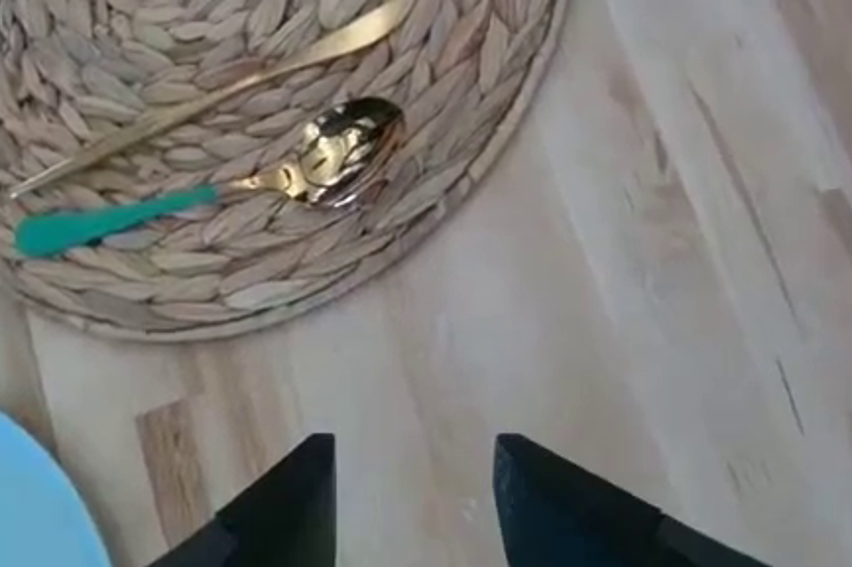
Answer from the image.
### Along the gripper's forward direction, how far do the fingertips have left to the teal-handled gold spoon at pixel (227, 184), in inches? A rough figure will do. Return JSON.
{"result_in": 8}

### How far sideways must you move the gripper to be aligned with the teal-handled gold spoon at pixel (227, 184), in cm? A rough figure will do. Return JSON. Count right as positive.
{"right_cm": -7}

